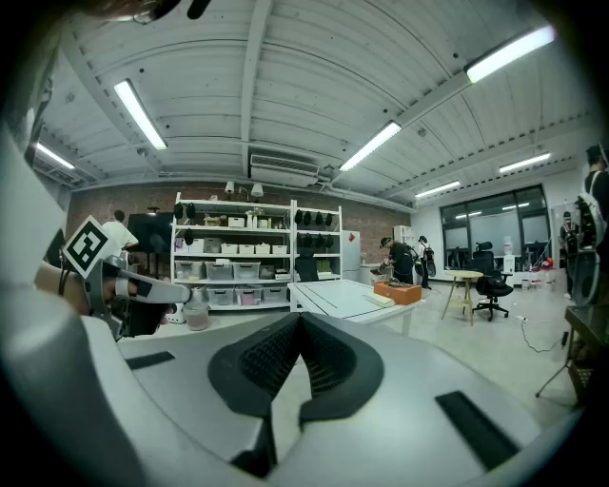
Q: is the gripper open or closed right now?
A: slightly open
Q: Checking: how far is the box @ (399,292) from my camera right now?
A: From the viewpoint of this photo, the box @ (399,292) is 2.1ft away.
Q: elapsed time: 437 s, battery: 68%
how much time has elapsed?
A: 437 s
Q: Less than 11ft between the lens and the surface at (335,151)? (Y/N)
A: Y
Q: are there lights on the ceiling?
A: yes, there are several long lights on the ceiling.
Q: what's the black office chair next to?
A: a small round wooden table
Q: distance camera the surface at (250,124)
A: The surface at (250,124) is at a depth of 5.7ft.
